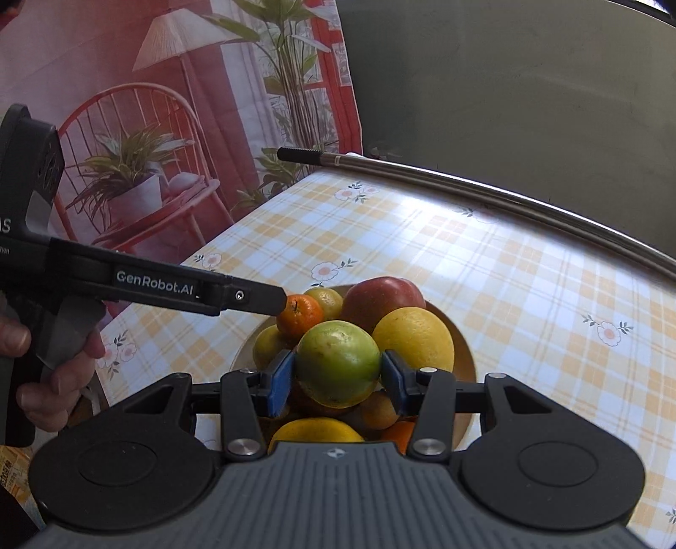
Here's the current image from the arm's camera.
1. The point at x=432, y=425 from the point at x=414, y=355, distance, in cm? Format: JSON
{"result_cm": 11.2}
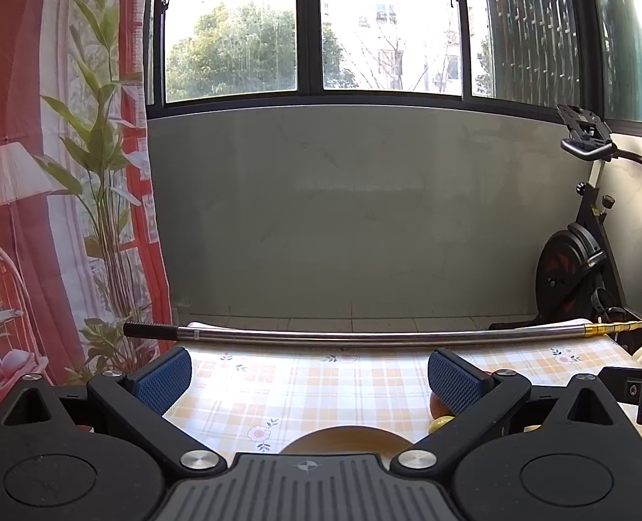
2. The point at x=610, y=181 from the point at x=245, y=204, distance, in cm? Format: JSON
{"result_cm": 166.3}
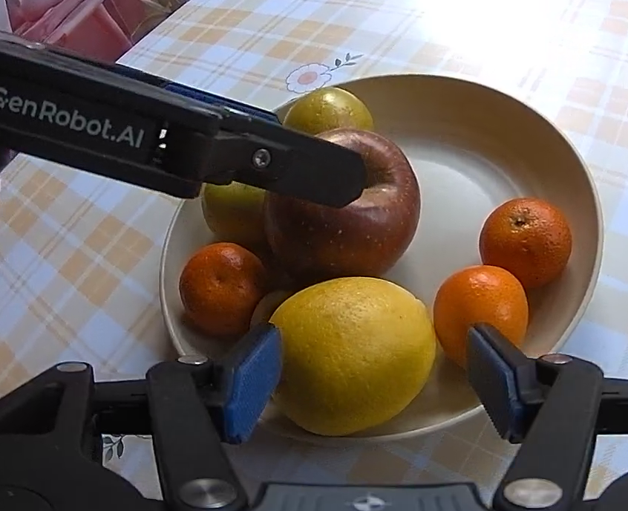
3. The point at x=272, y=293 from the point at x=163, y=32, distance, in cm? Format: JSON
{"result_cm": 33.0}
